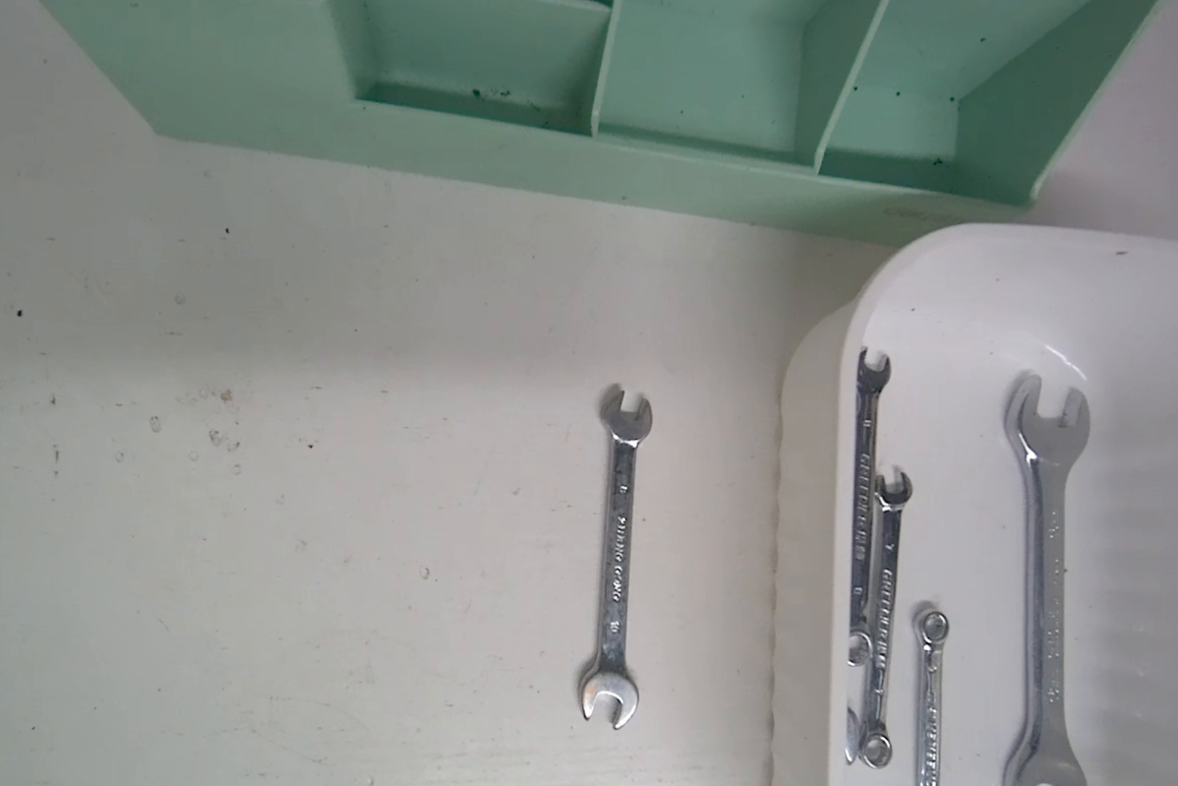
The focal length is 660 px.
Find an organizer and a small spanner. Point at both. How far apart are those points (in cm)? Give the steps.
Organizer: pixel (802, 54), depth ~ 24.6 cm
Small spanner: pixel (874, 743), depth ~ 26.9 cm
Difference across the image ~ 25.2 cm
Depth difference = 26.9 - 24.6 = 2.3 cm
Straight-line distance = sqrt(difference across the image**2 + depth difference**2) = sqrt(25.2**2 + 2.3**2) = 25.3 cm
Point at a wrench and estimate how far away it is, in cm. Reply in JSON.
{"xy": [1051, 439], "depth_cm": 27.8}
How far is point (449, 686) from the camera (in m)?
0.256
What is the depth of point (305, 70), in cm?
20.0
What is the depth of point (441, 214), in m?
0.260
